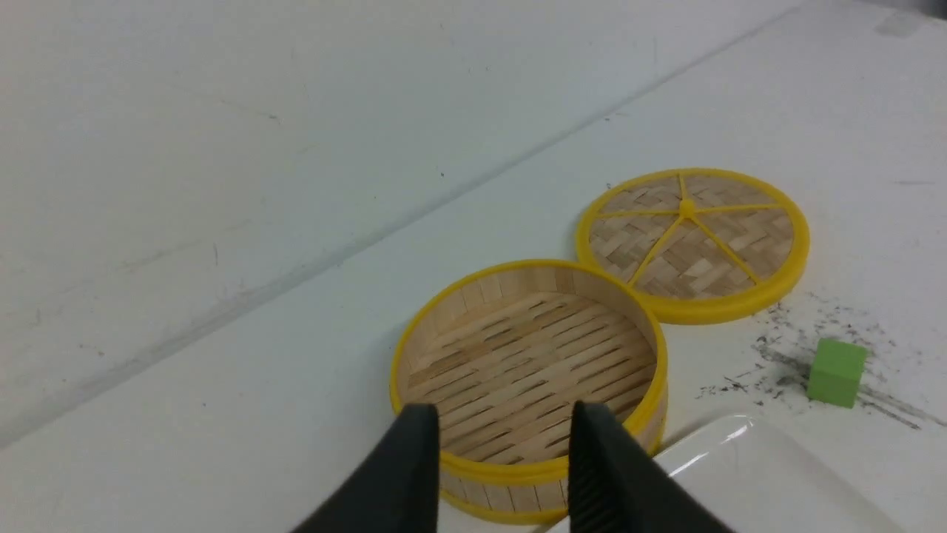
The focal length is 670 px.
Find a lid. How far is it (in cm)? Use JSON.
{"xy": [695, 232], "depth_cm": 64.9}
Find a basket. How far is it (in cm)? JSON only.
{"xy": [534, 337], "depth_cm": 60.2}
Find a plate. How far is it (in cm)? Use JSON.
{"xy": [744, 468], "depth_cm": 49.5}
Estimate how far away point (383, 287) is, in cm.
73.2
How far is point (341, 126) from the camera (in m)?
0.707
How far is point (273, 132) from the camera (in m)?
0.671
